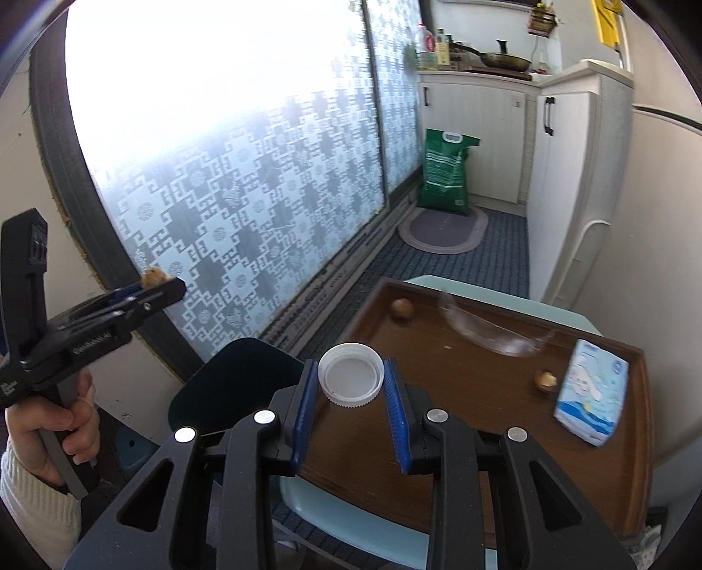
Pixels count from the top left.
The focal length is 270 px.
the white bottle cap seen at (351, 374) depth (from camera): 12.1 cm
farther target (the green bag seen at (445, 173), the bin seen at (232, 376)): the green bag
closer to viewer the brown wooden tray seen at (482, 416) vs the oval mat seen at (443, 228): the brown wooden tray
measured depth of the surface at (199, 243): 42.2 cm
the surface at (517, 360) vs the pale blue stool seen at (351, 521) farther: the surface at (517, 360)
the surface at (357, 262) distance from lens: 93.8 cm
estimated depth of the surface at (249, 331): 59.5 cm
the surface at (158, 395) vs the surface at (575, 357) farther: the surface at (158, 395)
